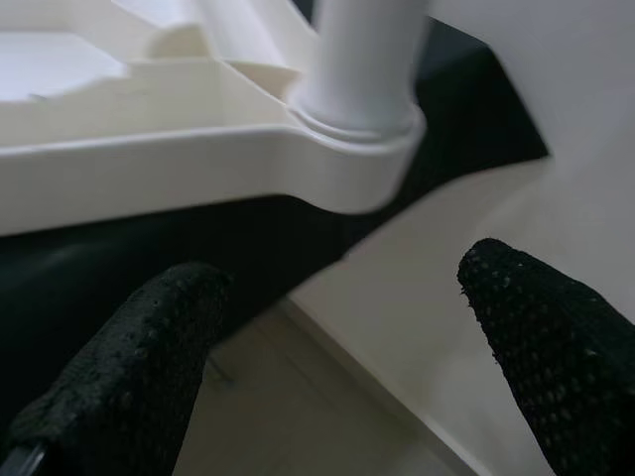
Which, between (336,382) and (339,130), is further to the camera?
(336,382)

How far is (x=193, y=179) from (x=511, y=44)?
265 mm

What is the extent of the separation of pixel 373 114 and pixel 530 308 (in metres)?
0.078

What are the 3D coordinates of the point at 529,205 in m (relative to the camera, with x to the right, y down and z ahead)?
(0.180, -0.027, 0.345)

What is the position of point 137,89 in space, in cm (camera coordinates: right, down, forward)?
(-6.9, -5.7, 15.7)

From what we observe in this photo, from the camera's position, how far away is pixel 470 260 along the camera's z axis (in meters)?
0.097

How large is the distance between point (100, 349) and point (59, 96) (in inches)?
4.94

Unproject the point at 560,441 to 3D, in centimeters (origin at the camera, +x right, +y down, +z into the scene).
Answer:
(4.0, 3.4, 6.8)

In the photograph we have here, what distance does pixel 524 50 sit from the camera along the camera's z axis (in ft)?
0.944

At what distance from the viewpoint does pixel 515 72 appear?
0.976 feet

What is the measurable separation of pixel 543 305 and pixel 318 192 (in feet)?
0.296

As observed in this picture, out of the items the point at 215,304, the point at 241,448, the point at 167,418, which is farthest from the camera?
the point at 241,448

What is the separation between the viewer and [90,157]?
122 millimetres

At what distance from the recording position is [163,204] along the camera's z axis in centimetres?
14.5

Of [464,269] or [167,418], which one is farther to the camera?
[464,269]

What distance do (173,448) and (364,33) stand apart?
108mm

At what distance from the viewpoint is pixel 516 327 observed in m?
0.078

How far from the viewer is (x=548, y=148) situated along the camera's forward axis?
0.307 metres

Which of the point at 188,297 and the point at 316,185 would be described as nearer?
the point at 188,297

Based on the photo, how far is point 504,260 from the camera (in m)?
0.088

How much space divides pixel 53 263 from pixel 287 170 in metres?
0.085

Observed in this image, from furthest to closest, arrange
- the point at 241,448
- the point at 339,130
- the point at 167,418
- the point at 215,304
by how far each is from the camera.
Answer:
the point at 241,448, the point at 339,130, the point at 215,304, the point at 167,418

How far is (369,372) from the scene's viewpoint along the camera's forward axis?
0.794 m
